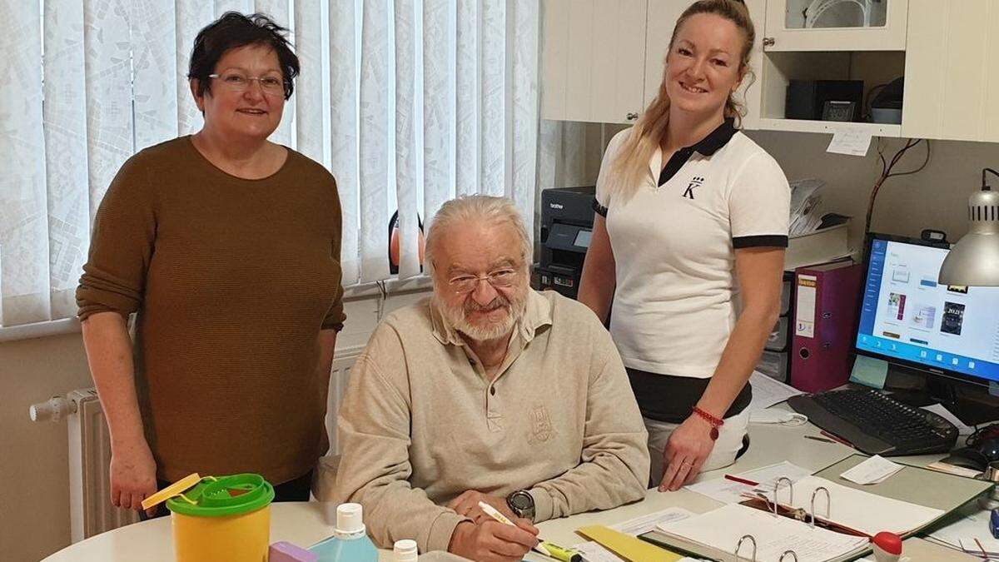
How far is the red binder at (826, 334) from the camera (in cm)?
266.4
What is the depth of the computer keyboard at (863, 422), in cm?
231.8
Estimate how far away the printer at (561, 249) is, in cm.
315.2
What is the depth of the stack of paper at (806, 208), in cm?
277.9
